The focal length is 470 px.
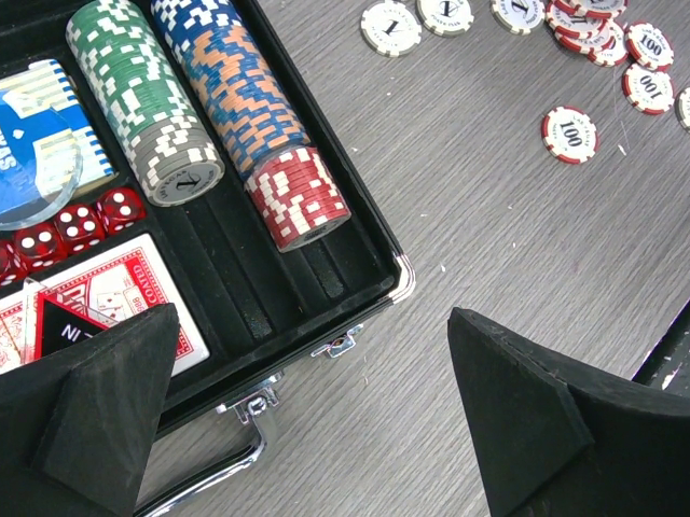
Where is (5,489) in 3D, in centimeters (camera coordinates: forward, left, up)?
(6.5, 5.0, -3.4)

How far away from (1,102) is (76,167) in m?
0.045

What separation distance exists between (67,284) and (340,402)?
144 millimetres

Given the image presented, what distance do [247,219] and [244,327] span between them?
0.056 metres

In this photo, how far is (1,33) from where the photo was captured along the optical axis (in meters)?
0.201

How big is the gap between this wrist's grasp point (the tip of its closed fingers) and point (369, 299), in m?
0.076

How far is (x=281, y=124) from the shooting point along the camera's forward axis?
0.716 ft

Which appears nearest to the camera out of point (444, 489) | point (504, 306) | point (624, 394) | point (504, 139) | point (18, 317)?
point (624, 394)

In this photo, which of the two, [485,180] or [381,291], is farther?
[485,180]

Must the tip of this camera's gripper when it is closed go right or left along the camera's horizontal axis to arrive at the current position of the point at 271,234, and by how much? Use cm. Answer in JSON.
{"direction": "left", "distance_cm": 2.5}

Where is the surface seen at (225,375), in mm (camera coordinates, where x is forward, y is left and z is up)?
(199, 52, -51)

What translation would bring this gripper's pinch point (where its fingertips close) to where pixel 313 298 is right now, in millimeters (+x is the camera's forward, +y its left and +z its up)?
(87, 5, -2)

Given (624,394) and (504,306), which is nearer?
(624,394)

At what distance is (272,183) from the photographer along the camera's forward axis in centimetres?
21.4

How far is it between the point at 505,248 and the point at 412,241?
0.194 ft

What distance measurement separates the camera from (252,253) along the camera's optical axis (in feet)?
0.782

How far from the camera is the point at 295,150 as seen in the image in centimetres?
21.7

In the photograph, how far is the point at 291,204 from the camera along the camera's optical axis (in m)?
0.212

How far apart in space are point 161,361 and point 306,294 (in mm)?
110

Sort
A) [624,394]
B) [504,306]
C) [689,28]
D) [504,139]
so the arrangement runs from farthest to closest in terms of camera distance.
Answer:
[689,28]
[504,139]
[504,306]
[624,394]

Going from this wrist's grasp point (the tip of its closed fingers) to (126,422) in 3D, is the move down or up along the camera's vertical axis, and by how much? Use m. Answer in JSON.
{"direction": "down", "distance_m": 0.020}

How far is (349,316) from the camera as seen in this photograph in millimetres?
219

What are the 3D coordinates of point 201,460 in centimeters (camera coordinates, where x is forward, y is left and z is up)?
(22.3, 7.1, -9.9)

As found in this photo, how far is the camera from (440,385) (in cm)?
26.0

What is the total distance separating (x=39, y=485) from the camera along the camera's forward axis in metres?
0.073

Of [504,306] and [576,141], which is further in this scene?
[576,141]

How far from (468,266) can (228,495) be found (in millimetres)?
179
